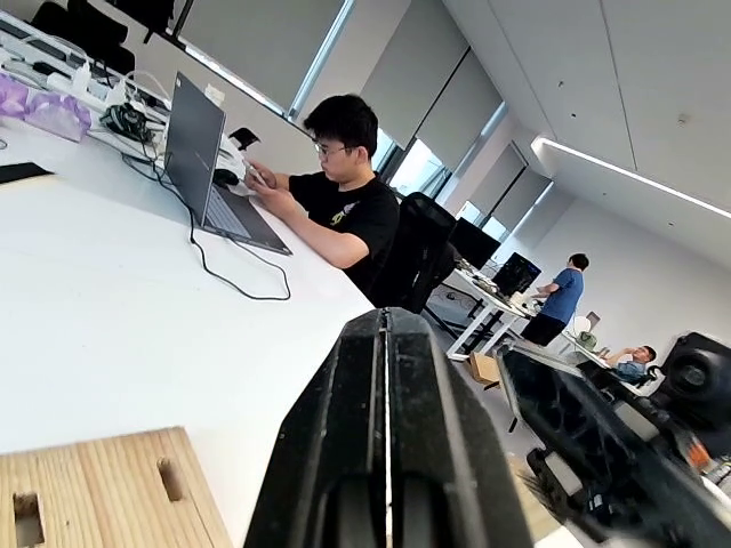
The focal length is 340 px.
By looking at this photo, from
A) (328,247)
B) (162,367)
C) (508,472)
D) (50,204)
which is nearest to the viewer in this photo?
(508,472)

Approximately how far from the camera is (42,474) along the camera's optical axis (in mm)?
224

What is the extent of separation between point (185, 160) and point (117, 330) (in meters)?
0.545

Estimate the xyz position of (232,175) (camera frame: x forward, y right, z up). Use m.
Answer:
(1.142, -0.476, 0.399)

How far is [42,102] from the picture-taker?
0.682 metres

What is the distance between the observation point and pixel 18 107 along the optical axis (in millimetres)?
597

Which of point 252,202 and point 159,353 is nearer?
point 159,353

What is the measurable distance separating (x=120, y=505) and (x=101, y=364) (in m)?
0.171

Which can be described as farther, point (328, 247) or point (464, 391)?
point (328, 247)

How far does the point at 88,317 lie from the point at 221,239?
0.399m

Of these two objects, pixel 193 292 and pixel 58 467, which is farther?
pixel 193 292

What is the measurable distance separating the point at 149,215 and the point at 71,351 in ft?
1.327

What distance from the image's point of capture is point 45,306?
14.43 inches

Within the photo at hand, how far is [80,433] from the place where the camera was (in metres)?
0.287

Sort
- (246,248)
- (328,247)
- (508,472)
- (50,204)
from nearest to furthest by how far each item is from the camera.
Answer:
(508,472)
(50,204)
(246,248)
(328,247)

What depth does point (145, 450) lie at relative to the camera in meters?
0.281

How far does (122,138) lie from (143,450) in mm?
946

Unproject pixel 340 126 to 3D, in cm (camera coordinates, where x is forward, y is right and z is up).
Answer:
(107.9, -11.3, 53.0)

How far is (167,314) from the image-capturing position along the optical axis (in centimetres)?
46.9

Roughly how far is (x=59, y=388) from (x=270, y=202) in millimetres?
890

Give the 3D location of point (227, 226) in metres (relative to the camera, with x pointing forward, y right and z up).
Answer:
(0.812, -0.350, 0.164)

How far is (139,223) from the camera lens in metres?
0.623

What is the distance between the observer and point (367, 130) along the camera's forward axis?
1112 millimetres
